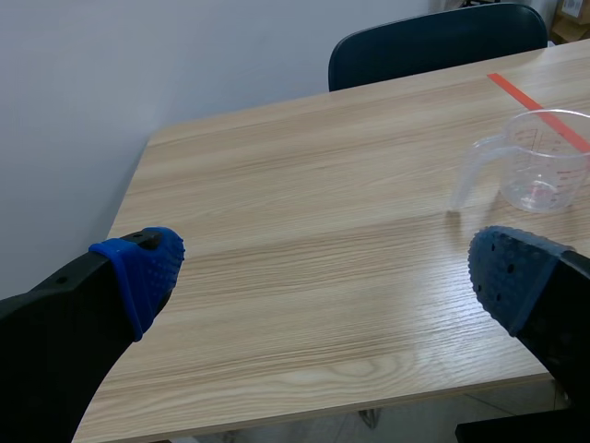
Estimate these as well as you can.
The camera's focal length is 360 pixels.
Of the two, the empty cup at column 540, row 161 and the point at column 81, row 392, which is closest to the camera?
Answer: The point at column 81, row 392
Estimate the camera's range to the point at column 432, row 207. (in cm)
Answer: 43.9 cm
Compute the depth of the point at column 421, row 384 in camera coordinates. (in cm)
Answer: 29.5 cm
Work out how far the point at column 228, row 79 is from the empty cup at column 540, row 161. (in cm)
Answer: 69.8 cm
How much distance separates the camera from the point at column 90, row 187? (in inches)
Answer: 24.5 in
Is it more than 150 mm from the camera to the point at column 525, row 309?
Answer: No
